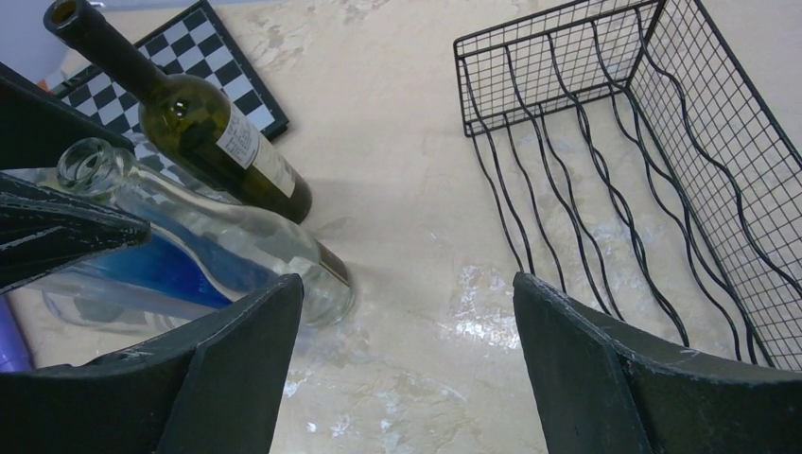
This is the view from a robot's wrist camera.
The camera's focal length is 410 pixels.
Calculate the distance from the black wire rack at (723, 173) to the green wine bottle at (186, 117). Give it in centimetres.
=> approximately 51.4 cm
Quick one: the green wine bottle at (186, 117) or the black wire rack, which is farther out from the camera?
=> the black wire rack
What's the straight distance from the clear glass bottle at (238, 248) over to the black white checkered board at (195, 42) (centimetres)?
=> approximately 51.6 cm
